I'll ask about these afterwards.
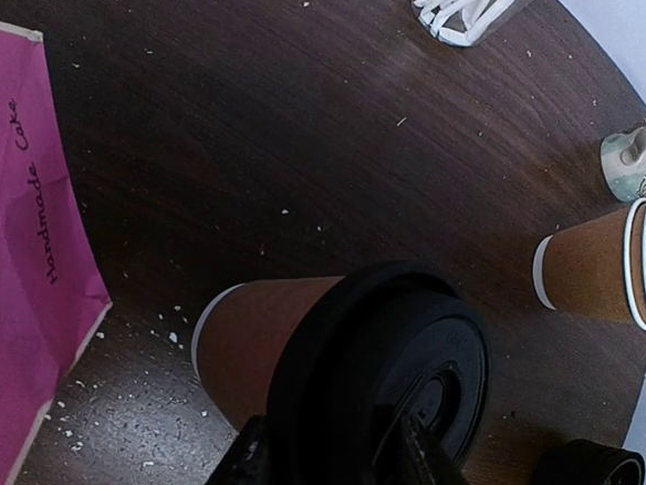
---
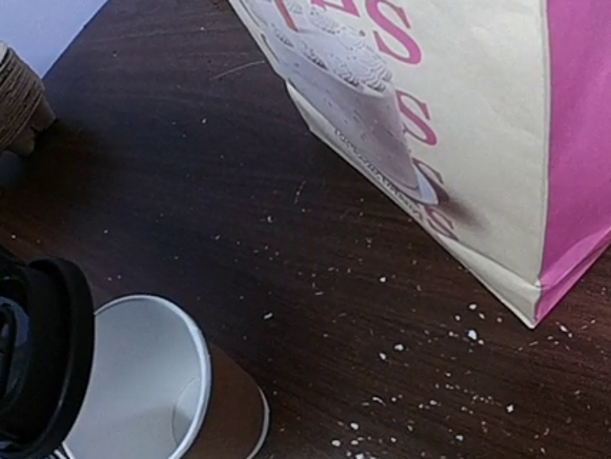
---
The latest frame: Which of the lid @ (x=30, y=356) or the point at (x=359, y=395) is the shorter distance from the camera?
lid @ (x=30, y=356)
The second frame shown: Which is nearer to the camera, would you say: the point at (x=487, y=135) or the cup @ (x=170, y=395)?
point at (x=487, y=135)
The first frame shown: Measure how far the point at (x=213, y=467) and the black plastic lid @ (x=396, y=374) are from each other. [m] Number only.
0.156
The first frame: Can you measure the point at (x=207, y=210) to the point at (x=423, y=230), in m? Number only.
0.133
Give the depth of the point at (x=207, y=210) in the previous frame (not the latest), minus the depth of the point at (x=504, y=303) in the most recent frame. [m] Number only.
-0.043
